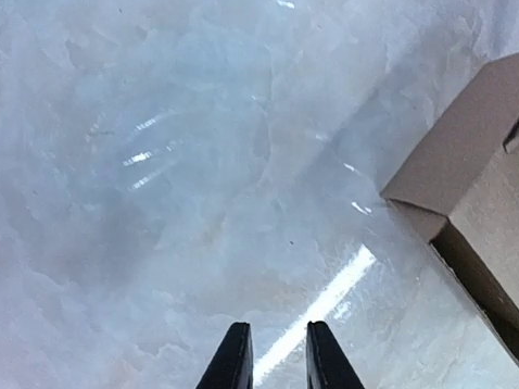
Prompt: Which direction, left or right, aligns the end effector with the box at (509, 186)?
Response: right

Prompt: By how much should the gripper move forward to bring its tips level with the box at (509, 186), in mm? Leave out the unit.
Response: 41

